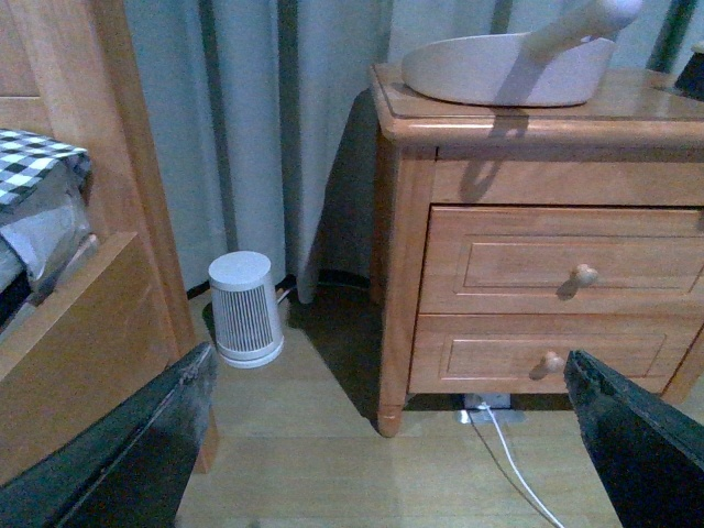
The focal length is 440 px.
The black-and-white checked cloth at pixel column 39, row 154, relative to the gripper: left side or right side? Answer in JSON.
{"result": "left"}

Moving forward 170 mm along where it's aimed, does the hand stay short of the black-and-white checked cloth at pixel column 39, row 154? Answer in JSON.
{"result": true}

